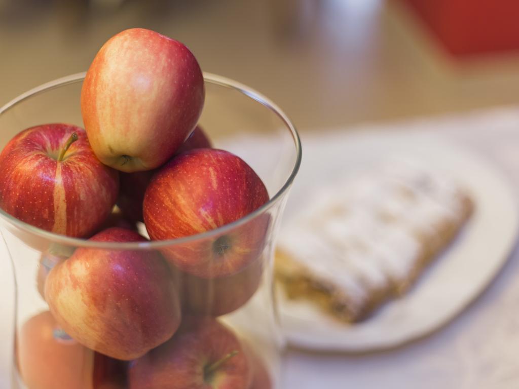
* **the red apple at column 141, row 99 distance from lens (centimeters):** 44.0
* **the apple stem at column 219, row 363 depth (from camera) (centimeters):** 46.4
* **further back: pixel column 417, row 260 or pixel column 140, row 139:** pixel column 417, row 260
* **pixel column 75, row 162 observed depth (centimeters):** 44.5
